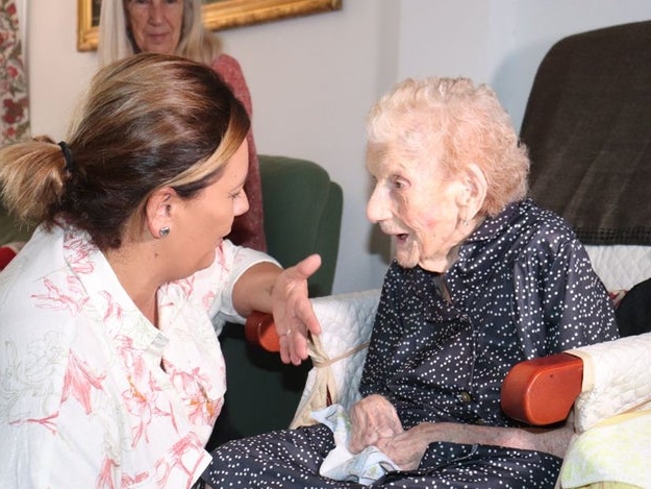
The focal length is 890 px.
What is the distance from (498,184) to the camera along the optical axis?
1.41 meters

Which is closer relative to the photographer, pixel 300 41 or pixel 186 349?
pixel 186 349

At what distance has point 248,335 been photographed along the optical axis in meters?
1.56

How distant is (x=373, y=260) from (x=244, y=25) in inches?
38.3

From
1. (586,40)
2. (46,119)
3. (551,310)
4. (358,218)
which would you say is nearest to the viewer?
(551,310)

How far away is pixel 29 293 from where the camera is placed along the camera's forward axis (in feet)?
4.03

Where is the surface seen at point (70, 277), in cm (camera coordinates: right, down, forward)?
(-36, 5, 126)

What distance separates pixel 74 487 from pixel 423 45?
1.47 meters

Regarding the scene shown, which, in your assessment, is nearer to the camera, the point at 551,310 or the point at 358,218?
the point at 551,310

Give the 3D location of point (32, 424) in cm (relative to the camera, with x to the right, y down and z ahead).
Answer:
(-38, 23, 115)

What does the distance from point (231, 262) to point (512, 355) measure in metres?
0.59

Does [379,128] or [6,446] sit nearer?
[6,446]

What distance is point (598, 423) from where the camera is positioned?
1.14 m

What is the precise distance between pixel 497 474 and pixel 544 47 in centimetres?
128

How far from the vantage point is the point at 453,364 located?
1.44m

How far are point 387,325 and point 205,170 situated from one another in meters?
0.50

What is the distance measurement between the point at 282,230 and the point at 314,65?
761 millimetres

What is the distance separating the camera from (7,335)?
120 cm

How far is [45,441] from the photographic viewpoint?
3.75ft

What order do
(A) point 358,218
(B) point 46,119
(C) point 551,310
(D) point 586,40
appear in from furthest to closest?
1. (B) point 46,119
2. (A) point 358,218
3. (D) point 586,40
4. (C) point 551,310

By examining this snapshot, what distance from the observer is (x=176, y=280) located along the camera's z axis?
1.55 m

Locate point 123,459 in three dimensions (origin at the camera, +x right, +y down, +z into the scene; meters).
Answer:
(-0.29, 0.31, 1.28)

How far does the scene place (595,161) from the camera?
1.75m
